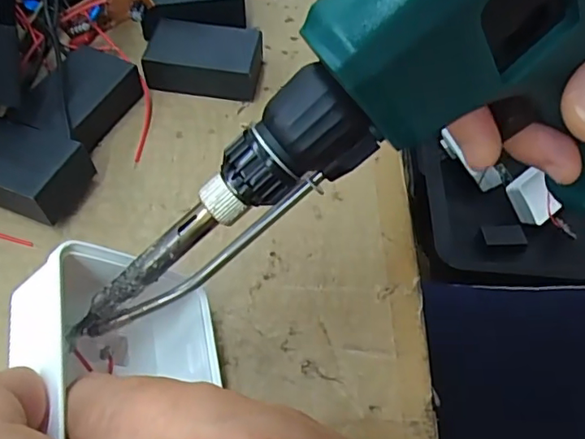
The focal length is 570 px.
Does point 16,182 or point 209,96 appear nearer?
point 16,182

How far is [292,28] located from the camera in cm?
28.2

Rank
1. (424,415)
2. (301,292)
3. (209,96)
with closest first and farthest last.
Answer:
(424,415), (301,292), (209,96)

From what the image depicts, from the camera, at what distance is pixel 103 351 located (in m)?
0.17

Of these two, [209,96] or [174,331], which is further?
[209,96]

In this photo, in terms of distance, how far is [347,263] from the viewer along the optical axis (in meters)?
0.21

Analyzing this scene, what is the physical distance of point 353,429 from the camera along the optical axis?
0.18 meters

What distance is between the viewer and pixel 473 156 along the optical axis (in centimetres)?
17.8

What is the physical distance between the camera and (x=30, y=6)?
0.26m

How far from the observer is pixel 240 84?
0.25m

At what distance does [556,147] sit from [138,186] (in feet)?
0.50

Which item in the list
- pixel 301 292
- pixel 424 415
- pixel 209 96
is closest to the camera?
pixel 424 415

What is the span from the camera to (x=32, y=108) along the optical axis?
8.78 inches

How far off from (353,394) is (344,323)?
0.03m

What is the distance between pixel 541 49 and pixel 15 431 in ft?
0.49

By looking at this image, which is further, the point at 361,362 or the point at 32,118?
the point at 32,118

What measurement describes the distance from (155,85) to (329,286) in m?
0.12

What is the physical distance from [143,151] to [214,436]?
16.1 centimetres

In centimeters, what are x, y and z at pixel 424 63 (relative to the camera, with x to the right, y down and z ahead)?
(3.0, -3.5, 12.7)

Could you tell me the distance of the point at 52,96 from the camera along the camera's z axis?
22.5cm

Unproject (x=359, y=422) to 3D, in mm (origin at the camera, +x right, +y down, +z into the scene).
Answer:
(21, 64, 179)

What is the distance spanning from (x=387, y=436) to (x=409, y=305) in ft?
0.15

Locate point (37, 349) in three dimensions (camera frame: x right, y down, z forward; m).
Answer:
(-0.062, 0.031, 0.137)
